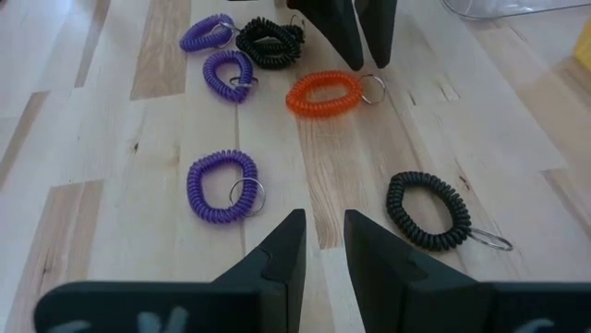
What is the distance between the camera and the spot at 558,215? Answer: From the lens, the spot at 558,215 is about 18.1cm away.
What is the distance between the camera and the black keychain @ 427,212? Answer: From the lens, the black keychain @ 427,212 is about 18.6cm away.
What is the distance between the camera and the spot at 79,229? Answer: From the lens, the spot at 79,229 is about 18.9cm away.
